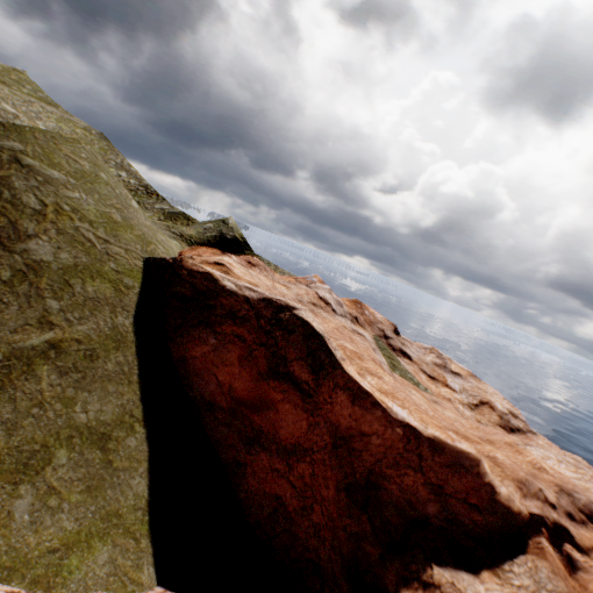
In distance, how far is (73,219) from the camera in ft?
61.9

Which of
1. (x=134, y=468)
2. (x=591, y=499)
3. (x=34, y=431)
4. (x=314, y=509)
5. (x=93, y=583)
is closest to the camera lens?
(x=93, y=583)

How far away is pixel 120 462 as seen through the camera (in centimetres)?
1416

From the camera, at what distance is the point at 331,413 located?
17310 millimetres

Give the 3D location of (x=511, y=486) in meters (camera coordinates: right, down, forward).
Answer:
(12.15, 10.85, 20.96)

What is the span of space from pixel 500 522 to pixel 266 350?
15384 mm

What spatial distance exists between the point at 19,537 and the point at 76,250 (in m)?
12.2

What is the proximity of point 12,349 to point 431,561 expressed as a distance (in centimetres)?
1967

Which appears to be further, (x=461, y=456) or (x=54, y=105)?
(x=54, y=105)

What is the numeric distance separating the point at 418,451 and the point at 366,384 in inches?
157

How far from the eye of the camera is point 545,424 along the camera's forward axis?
80.2 meters

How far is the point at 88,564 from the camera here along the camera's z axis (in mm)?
11326

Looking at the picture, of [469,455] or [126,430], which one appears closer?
[126,430]

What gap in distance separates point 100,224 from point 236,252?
69.5ft

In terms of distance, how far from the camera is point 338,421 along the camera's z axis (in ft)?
56.5

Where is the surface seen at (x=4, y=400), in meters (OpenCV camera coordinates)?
(-10.32, 3.69, 12.60)

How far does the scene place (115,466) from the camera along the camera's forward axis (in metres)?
13.9

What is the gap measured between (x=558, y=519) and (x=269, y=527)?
1722 cm

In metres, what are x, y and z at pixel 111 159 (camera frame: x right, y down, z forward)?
(-25.71, -18.71, 51.72)

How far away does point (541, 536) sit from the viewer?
19.5 metres

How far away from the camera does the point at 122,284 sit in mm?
19027

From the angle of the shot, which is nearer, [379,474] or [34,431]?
[34,431]

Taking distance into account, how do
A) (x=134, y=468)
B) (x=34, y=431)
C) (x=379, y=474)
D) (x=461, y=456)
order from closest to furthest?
(x=34, y=431) → (x=134, y=468) → (x=379, y=474) → (x=461, y=456)
